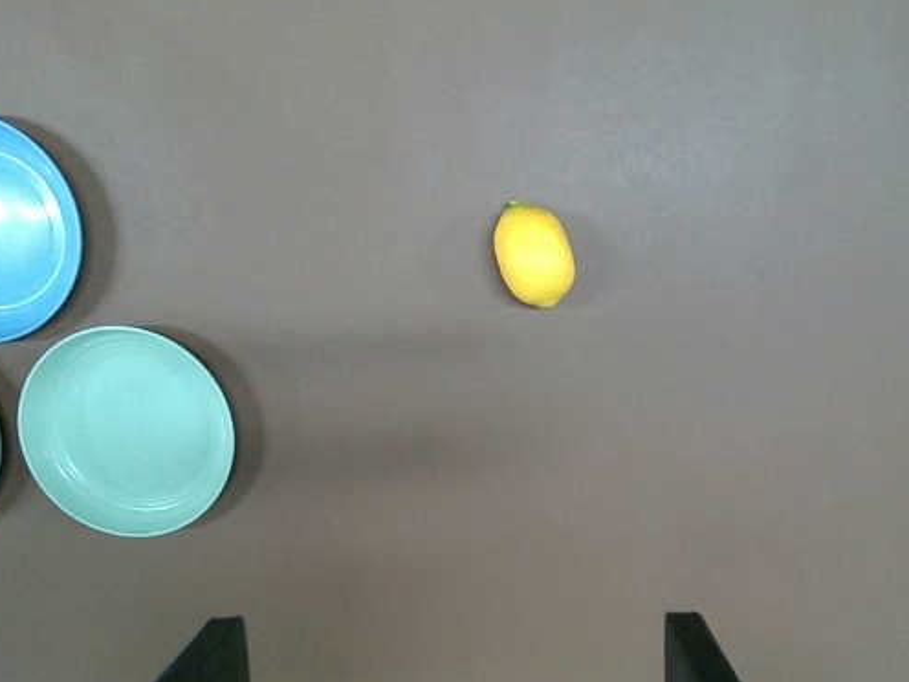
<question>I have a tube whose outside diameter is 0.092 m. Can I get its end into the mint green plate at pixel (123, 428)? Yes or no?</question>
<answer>yes</answer>
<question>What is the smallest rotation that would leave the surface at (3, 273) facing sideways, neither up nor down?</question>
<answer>87°</answer>
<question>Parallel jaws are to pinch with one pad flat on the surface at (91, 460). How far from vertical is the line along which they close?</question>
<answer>6°</answer>
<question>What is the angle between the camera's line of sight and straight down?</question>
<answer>11°</answer>
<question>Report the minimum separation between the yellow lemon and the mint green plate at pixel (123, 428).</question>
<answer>0.275 m</answer>
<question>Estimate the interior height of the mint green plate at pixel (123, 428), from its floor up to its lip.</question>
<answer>0.015 m</answer>
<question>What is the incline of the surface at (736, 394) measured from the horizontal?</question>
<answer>0°</answer>
